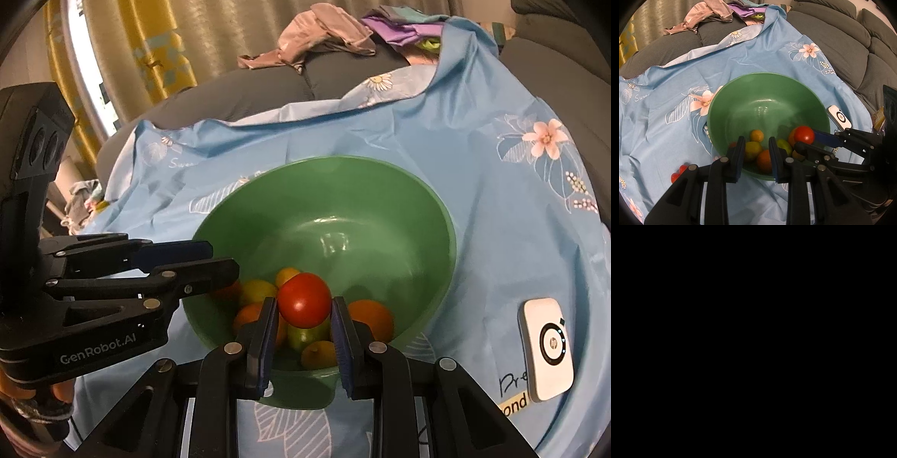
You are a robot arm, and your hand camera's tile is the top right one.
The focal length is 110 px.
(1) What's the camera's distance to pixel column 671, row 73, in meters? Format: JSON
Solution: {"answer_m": 0.328}
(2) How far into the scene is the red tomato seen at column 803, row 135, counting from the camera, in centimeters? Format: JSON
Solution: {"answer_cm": 12.9}
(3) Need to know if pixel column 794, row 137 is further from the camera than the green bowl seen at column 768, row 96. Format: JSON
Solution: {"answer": false}
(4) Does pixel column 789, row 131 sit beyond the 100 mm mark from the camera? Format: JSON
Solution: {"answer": true}
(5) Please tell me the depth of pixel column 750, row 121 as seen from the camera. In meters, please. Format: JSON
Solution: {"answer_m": 0.230}
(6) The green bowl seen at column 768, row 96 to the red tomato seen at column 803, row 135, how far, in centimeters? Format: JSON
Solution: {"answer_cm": 15.0}
